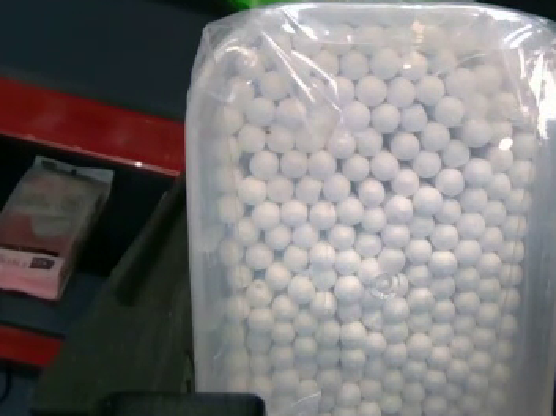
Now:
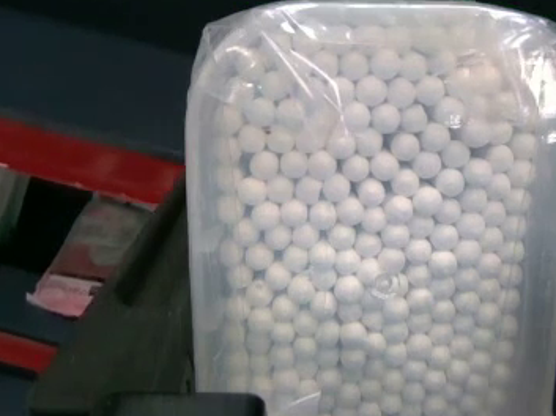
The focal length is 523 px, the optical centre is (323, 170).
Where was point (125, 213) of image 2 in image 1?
[70, 181]
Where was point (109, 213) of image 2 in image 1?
[53, 181]
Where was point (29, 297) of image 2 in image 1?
out of view
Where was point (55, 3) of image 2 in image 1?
out of view
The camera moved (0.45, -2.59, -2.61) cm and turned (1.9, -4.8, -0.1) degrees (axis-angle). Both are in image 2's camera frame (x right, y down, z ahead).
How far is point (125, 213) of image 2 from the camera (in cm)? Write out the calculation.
In image 1: (70, 181)
Lens distortion: small
Corrected for the turn = (70, 181) rotated by (-1.9, 4.8, 0.1) degrees = (122, 197)
Shift in y = 197 - 213 = -16 px
Pixels from centre = 197 - 170 = 27 px
Depth = (focal length * move down - pixels from centre * move ahead) / shift = (523 * (-2.59) - 27 * (-2.61)) / (-16) = (-1354.57 - (-70.47)) / (-16) = -1284.1 / (-16) = 80.3 cm
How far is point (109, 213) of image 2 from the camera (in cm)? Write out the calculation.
In image 1: (53, 181)
Lens distortion: small
Corrected for the turn = (53, 181) rotated by (-1.9, 4.8, 0.1) degrees = (106, 197)
Shift in y = 197 - 213 = -16 px
Pixels from centre = 197 - 170 = 27 px
Depth = (focal length * move down - pixels from centre * move ahead) / shift = (523 * (-2.59) - 27 * (-2.61)) / (-16) = (-1354.57 - (-70.47)) / (-16) = -1284.1 / (-16) = 80.3 cm
